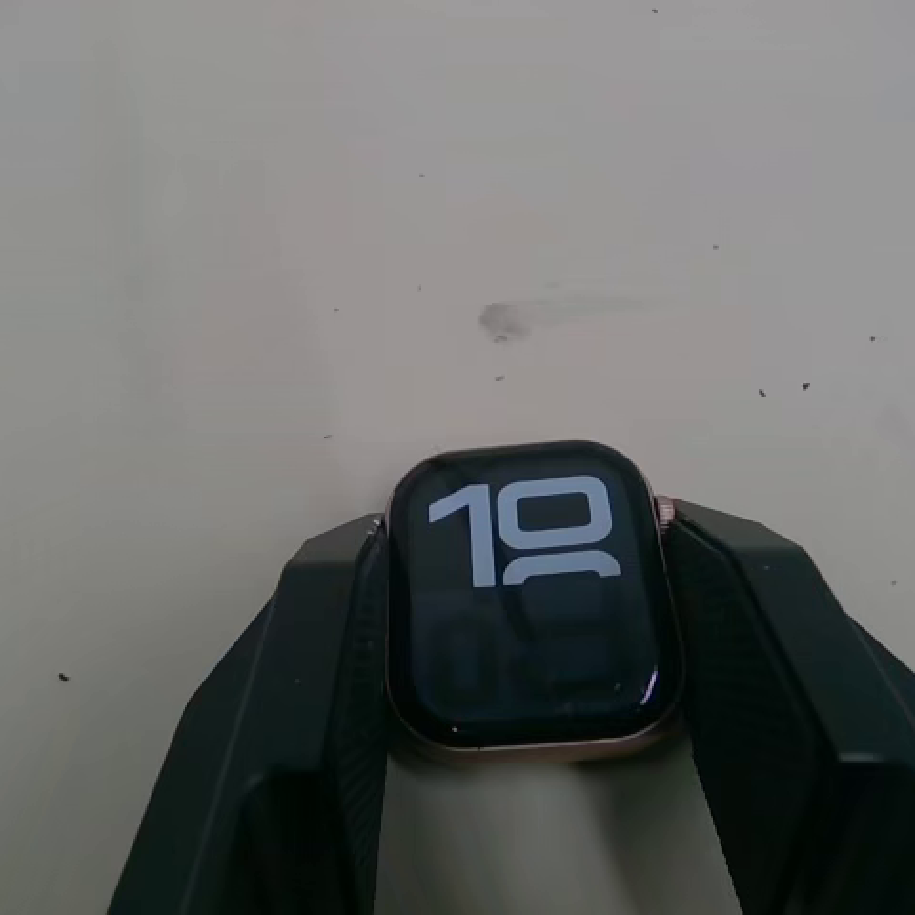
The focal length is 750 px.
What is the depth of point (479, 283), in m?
0.14
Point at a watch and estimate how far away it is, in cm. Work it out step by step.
Position in the image: (532, 630)
Endpoints: (531, 445), (535, 754)
Span in pixels = √((535 - 531)² + (754 - 445)²) = 309 px
Real span ≈ 3.8 cm
Distance = focal length × real span / span in pixels = 750 × 3.8 / 309 = 9.2 cm
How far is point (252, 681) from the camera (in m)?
0.07
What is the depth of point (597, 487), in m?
0.10
